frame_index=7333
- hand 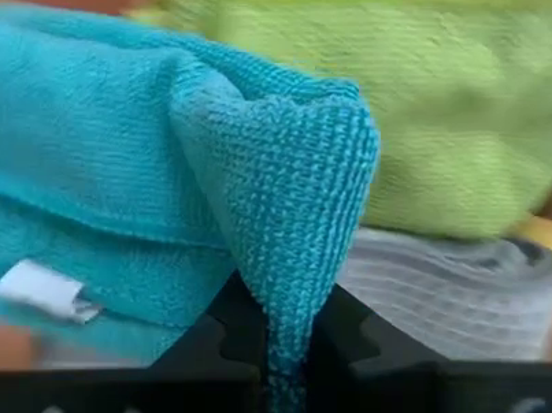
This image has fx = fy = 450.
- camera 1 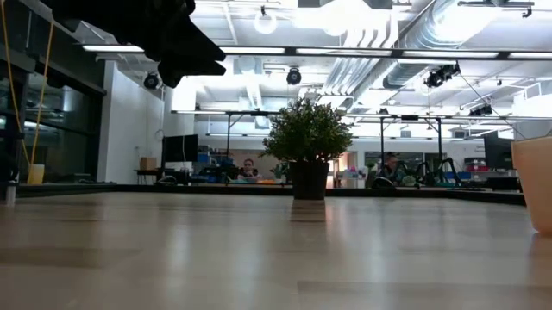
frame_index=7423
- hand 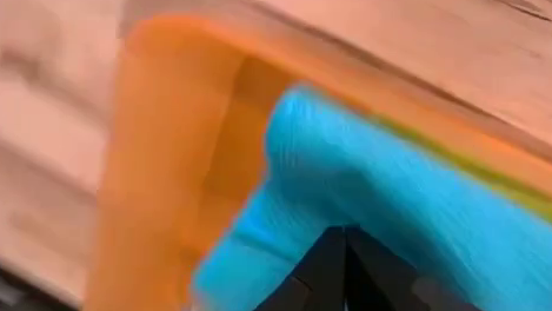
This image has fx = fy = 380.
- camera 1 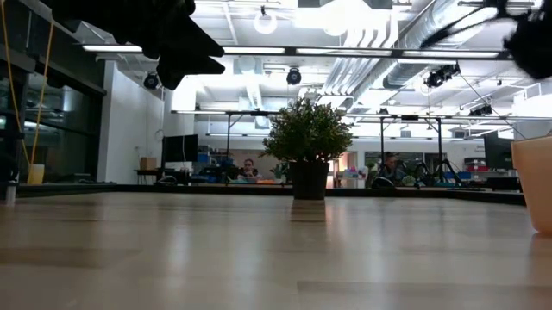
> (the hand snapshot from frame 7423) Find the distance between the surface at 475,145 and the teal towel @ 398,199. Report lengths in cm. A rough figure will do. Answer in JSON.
{"value_cm": 6}
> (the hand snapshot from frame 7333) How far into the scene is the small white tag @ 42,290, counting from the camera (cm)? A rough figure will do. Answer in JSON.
{"value_cm": 15}
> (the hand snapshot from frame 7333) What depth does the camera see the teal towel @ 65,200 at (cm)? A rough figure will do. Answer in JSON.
{"value_cm": 14}
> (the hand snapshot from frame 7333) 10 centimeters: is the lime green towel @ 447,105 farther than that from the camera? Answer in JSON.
{"value": true}
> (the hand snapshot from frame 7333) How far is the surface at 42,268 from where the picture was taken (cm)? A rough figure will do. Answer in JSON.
{"value_cm": 15}
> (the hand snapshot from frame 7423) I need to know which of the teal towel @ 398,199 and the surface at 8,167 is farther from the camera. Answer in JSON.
{"value": "surface at 8,167"}
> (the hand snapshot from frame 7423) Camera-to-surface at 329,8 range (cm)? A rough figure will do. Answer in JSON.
{"value_cm": 15}
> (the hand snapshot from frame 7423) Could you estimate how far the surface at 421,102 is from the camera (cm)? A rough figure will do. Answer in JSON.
{"value_cm": 15}
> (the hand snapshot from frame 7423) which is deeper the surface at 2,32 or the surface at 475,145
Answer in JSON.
{"value": "surface at 2,32"}
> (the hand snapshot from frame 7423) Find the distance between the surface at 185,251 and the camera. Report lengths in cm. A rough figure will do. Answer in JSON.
{"value_cm": 22}
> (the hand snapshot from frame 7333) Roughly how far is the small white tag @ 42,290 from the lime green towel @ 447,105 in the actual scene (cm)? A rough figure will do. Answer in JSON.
{"value_cm": 15}
